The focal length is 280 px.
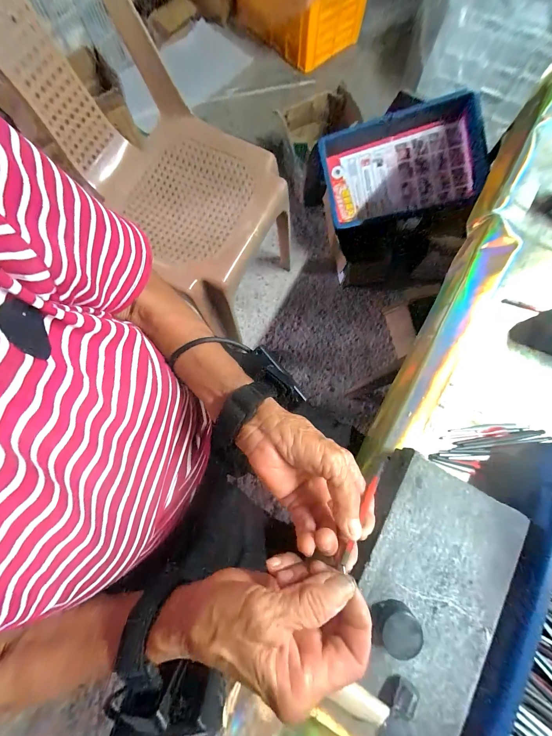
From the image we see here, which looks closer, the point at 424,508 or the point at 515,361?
the point at 424,508

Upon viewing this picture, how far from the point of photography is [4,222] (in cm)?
14.6

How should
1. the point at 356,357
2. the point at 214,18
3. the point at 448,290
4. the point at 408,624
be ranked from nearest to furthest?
the point at 408,624 → the point at 448,290 → the point at 356,357 → the point at 214,18

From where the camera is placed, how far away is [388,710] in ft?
0.835

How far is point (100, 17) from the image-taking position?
35.80 inches

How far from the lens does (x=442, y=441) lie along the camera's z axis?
1.199 ft

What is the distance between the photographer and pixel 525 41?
2.935ft

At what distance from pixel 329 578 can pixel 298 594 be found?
0.069 ft

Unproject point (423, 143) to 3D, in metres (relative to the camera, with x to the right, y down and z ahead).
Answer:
(0.421, -0.642, 0.804)

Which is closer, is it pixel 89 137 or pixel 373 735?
pixel 373 735

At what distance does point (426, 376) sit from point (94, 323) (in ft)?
1.328

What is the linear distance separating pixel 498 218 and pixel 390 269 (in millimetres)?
479

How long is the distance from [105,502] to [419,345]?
17.28 inches

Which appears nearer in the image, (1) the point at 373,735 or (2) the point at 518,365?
(1) the point at 373,735

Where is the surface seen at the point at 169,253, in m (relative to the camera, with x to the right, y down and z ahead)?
(-0.222, -0.239, 0.586)

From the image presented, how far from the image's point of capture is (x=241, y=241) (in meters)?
0.583

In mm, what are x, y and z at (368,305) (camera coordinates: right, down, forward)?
(317, -212, 959)

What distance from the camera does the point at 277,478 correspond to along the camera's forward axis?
8.59 inches

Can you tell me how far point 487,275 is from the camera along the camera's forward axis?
0.424 meters

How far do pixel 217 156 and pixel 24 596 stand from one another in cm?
75.5

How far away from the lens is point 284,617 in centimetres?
15.8

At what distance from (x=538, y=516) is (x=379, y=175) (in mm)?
920

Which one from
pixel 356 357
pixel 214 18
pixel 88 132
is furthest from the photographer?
pixel 214 18
